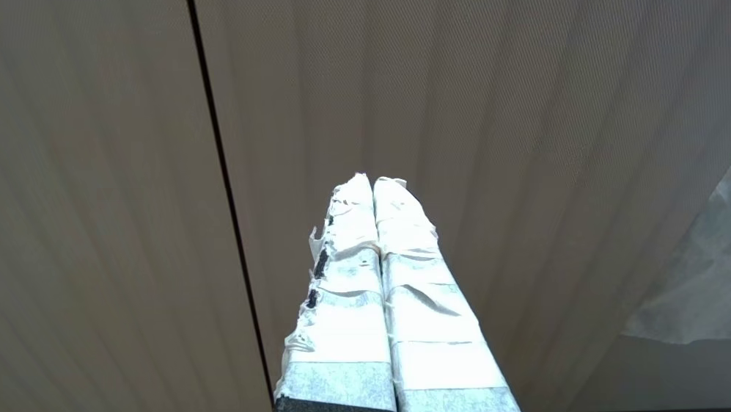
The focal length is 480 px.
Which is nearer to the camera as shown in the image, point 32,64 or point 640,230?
point 32,64

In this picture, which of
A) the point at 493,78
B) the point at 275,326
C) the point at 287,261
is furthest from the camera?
the point at 275,326

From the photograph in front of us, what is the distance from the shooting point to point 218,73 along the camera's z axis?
12.32 inches

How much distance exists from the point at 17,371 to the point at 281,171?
0.444 meters

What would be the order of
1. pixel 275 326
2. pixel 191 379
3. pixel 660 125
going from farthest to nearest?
pixel 191 379 > pixel 275 326 > pixel 660 125

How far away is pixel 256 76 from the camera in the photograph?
0.317m

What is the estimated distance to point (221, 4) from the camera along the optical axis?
0.940 ft

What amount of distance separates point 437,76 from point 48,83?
0.261 m

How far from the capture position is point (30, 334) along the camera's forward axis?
48.2 centimetres

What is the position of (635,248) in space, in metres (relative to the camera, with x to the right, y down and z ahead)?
(0.252, 0.041, 0.465)

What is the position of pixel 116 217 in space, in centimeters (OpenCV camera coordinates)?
(-20.7, 0.9, 38.4)

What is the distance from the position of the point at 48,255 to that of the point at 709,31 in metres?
0.535

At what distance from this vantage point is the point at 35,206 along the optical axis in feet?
1.213

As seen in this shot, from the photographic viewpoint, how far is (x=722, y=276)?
1.699ft

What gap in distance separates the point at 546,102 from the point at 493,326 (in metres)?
0.272

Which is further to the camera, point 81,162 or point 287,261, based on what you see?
point 287,261

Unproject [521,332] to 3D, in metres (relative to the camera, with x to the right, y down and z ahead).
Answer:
(0.173, 0.142, 0.543)

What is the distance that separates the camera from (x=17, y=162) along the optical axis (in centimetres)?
34.3

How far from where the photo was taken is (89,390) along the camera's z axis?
0.563m

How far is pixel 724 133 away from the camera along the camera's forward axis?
0.386m

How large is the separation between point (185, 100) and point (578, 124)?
0.933ft

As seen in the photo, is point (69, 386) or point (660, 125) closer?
point (660, 125)

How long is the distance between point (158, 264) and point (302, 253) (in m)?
0.133
